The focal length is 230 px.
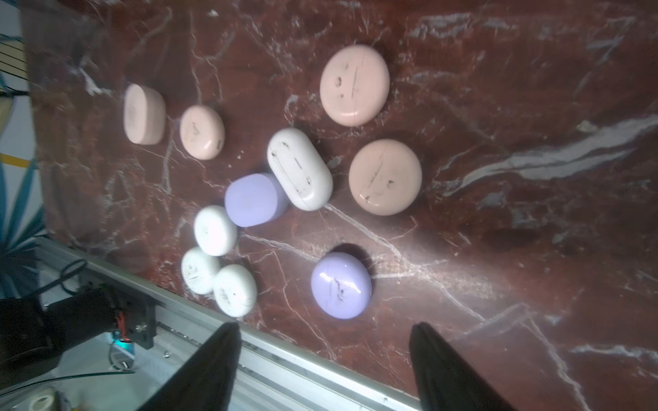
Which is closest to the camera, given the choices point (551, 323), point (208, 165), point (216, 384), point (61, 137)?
point (216, 384)

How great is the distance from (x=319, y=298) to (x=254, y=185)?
10.3cm

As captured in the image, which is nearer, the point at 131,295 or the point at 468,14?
the point at 468,14

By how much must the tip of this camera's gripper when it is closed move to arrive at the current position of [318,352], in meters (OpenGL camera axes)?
(-0.005, -0.084, -0.125)

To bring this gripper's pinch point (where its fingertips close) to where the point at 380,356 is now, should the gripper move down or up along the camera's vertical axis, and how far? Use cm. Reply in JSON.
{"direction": "down", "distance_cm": 7.0}

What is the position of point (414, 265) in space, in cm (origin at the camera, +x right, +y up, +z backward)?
(6.9, -4.5, -17.4)

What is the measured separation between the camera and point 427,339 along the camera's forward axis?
83 mm

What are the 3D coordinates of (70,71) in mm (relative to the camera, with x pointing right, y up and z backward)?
(-384, 185, -350)

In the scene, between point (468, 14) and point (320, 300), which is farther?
point (320, 300)

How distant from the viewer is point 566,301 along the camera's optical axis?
0.14 metres

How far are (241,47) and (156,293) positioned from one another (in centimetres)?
31.4

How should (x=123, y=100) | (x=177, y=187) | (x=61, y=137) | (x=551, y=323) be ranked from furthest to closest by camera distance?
1. (x=61, y=137)
2. (x=123, y=100)
3. (x=177, y=187)
4. (x=551, y=323)

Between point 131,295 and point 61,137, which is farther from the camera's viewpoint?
point 61,137

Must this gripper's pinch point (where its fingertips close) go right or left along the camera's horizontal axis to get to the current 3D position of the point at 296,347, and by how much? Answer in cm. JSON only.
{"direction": "left", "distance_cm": 2.7}

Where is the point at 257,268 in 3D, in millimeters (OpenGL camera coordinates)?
(-68, -65, -240)

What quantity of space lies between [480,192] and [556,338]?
0.10m

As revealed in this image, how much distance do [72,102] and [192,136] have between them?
305 mm

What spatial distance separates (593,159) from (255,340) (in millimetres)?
303

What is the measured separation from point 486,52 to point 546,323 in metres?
0.16

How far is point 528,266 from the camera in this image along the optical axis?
0.14 meters

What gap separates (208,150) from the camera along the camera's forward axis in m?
0.23

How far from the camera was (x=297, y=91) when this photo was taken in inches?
7.78

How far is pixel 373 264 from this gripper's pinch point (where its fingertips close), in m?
0.10

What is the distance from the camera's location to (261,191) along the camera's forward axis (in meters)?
0.20

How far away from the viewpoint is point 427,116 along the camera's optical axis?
0.521 ft

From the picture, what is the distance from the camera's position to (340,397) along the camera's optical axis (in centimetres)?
21.4

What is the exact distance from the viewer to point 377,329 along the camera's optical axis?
7.60 inches
